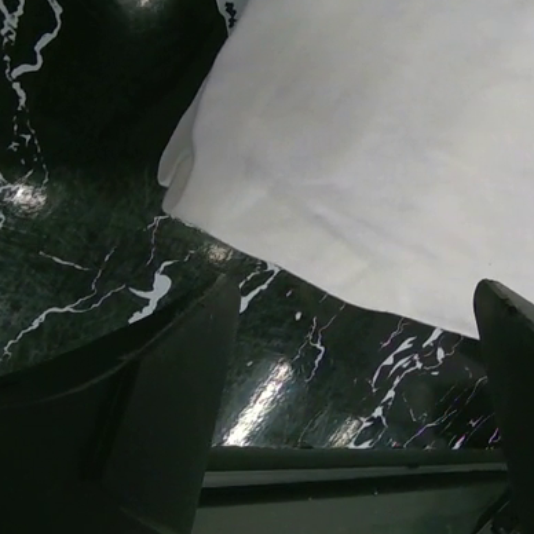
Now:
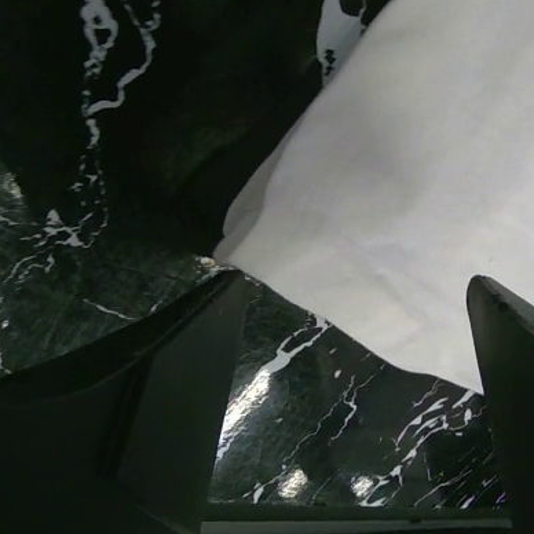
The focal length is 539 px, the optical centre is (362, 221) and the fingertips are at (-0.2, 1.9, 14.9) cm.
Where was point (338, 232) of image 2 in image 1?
[269, 175]
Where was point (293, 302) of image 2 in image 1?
[243, 251]
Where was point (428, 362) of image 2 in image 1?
[387, 300]
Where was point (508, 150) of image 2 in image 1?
[425, 86]
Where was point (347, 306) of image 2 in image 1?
[292, 248]
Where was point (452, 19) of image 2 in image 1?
out of view
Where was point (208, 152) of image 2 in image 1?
[132, 104]
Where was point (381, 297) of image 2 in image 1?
[324, 237]
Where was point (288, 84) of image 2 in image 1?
[195, 38]
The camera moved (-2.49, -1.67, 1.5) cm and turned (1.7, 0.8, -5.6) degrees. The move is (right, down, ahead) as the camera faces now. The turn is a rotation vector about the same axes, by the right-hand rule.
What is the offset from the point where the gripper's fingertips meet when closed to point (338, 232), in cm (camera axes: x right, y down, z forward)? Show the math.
Same point in image 1: (269, 175)
Lens distortion: small
With the camera's turn undone = (269, 175) rotated by (-1.7, -0.8, 5.6) degrees = (266, 182)
Shift in x = 266 - 338 = -72 px
Pixels from centre = 266 - 362 = -96 px
Depth = (focal length * move right - pixels from centre * move ahead) / shift = (539 * (-2.49) - (-96) * 1.5) / (-72) = (-1342.11 - (-144)) / (-72) = -1198.11 / (-72) = 16.6 cm
Right of the camera = (x - centre x) * depth / focal length = (338 - 362) * 16.6 / 539 = -0.7 cm
Down from the camera = (y - centre y) * depth / focal length = (232 - 221) * 16.6 / 539 = 0.3 cm
From the fingertips = (right, down, depth) - fingertips = (-0.7, 0.3, 16.6) - (-0.2, 1.9, 14.9) = (-0.5, -1.6, 1.7) cm
Is that point where the fingertips would close? no
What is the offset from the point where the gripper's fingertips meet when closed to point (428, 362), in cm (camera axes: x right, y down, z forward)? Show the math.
Same point in image 1: (387, 300)
Lens distortion: small
With the camera's turn undone = (387, 300) rotated by (-1.7, -0.8, 5.6) degrees = (371, 318)
Shift in x = 371 - 428 = -57 px
Pixels from centre = 371 - 362 = 9 px
Depth = (focal length * move right - pixels from centre * move ahead) / shift = (539 * (-2.49) - 9 * 1.5) / (-57) = (-1342.11 - 13.5) / (-57) = -1355.61 / (-57) = 23.8 cm
Right of the camera = (x - centre x) * depth / focal length = (428 - 362) * 23.8 / 539 = 2.9 cm
Down from the camera = (y - centre y) * depth / focal length = (362 - 221) * 23.8 / 539 = 6.2 cm
From the fingertips = (right, down, depth) - fingertips = (2.9, 6.2, 23.8) - (-0.2, 1.9, 14.9) = (3.1, 4.3, 8.9) cm
Is that point where the fingertips would close? no
